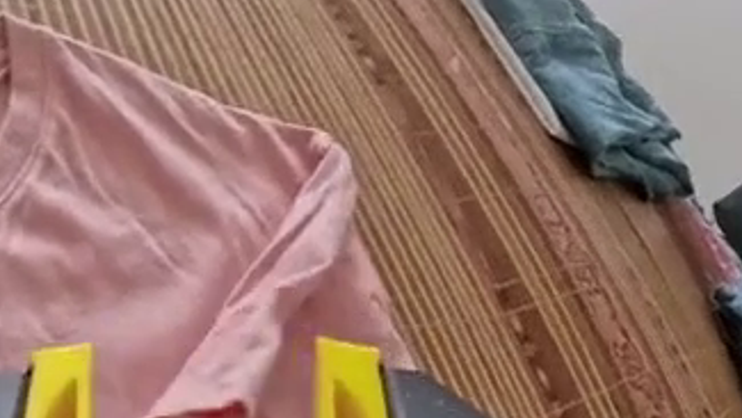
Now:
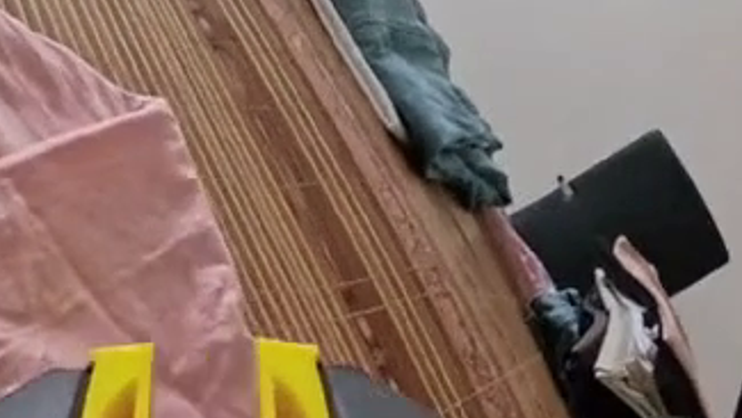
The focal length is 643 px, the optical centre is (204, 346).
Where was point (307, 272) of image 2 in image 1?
[465, 280]
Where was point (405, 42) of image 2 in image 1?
[564, 46]
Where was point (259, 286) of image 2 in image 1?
[420, 298]
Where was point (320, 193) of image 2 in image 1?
[476, 204]
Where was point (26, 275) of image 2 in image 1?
[229, 292]
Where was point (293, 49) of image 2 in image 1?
[452, 72]
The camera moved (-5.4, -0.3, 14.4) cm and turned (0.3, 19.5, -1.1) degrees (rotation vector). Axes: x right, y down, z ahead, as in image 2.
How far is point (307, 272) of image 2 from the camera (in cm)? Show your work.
Match in image 1: (465, 280)
Lens distortion: too large to triangulate
Depth by eye ≈ 58.1 cm
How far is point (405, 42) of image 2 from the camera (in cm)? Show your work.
Match in image 1: (564, 46)
Lens distortion: too large to triangulate
Depth by eye ≈ 104.9 cm
